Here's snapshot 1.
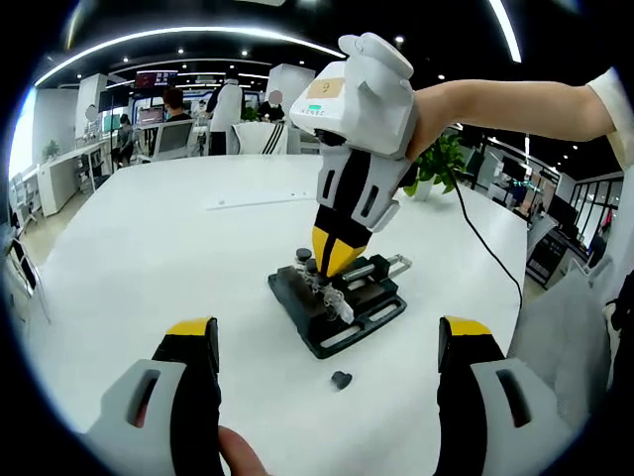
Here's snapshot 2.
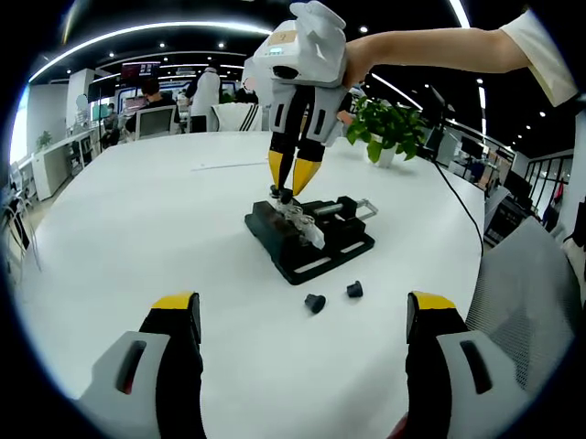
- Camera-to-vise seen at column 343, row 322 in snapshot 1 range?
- From where the picture was taken, the vise seen at column 343, row 322 in snapshot 1 is about 22.5 cm away.
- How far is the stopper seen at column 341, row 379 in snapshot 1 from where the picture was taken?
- The stopper seen at column 341, row 379 in snapshot 1 appears at a camera distance of 16.3 cm.
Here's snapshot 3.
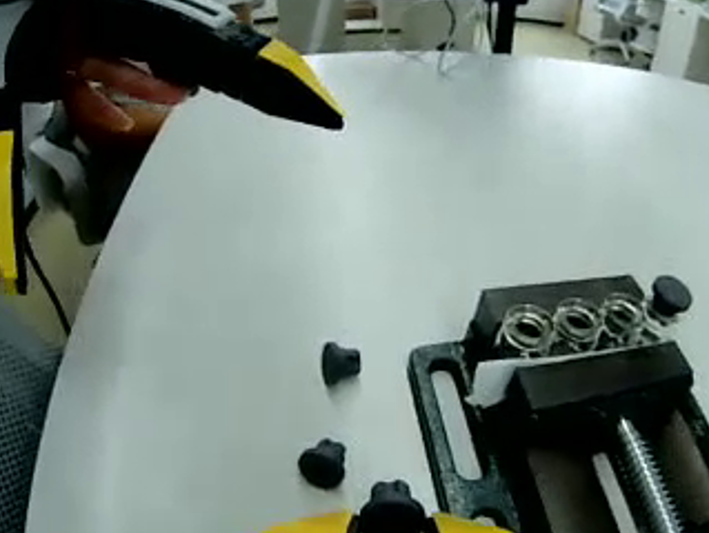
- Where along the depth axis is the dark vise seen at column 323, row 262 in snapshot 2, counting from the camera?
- The distance between the lens and the dark vise seen at column 323, row 262 in snapshot 2 is 23.4 cm.
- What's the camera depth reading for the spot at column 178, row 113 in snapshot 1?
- The spot at column 178, row 113 in snapshot 1 lies at roughly 129.1 cm from the camera.
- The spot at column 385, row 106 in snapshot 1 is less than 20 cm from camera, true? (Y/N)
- Y
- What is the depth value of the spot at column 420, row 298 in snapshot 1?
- The z-distance from the camera to the spot at column 420, row 298 in snapshot 1 is 29.5 cm.
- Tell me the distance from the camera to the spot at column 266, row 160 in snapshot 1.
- From where the picture was taken, the spot at column 266, row 160 in snapshot 1 is about 92.7 cm away.
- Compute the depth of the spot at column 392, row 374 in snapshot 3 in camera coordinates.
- Seen from the camera, the spot at column 392, row 374 in snapshot 3 lies at a depth of 20.9 cm.
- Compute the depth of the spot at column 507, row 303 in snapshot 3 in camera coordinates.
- The camera sees the spot at column 507, row 303 in snapshot 3 at a depth of 18.3 cm.
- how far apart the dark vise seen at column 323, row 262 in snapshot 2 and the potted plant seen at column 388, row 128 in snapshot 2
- The dark vise seen at column 323, row 262 in snapshot 2 and the potted plant seen at column 388, row 128 in snapshot 2 sit about 66.3 cm from each other.
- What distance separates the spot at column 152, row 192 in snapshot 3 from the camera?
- The distance between the lens and the spot at column 152, row 192 in snapshot 3 is 33.2 cm.
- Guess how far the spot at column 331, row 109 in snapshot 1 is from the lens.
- In camera coordinates, the spot at column 331, row 109 in snapshot 1 has a depth of 10.3 cm.
